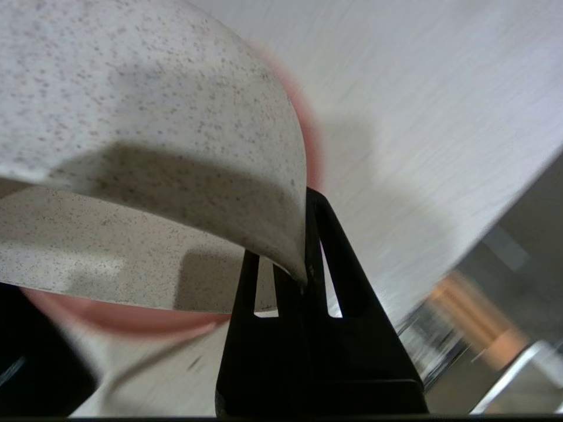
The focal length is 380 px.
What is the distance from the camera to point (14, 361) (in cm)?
22.0

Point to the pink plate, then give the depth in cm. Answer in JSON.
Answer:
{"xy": [119, 316], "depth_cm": 23.9}

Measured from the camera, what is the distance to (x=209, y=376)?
22.3cm

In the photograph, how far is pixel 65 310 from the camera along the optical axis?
0.766 ft

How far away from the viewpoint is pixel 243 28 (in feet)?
0.964

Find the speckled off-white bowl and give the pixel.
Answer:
(78, 99)

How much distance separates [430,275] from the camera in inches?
9.42
